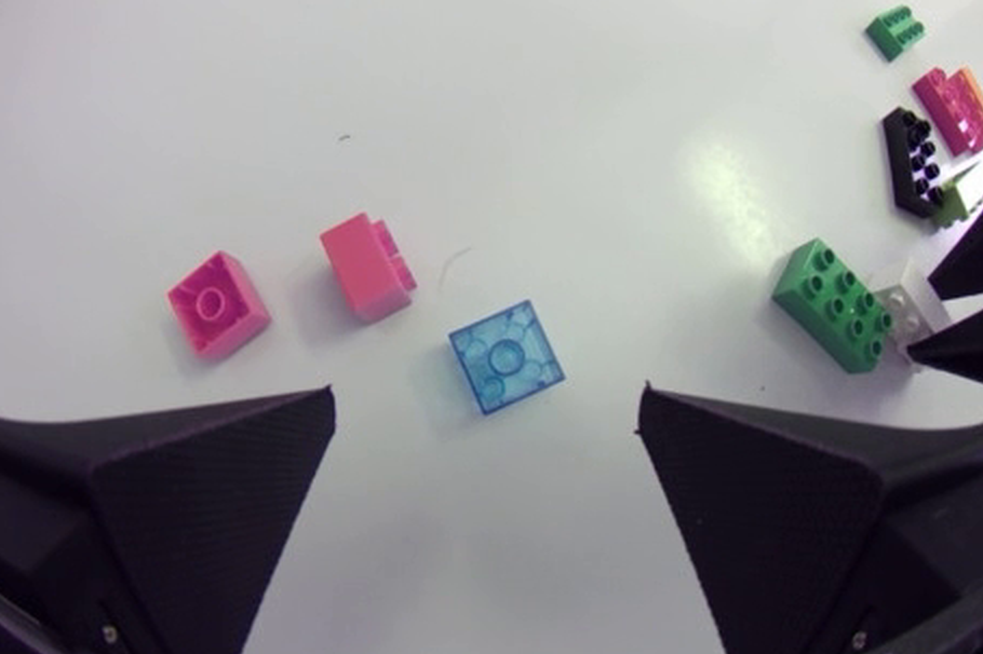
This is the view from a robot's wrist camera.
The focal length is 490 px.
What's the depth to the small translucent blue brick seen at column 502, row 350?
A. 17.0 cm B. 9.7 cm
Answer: A
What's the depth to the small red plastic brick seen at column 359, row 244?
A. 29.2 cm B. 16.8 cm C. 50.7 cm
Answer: B
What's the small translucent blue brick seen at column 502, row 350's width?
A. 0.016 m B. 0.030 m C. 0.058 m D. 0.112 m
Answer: B
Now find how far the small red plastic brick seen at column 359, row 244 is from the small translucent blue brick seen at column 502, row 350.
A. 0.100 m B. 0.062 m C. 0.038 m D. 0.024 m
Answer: B
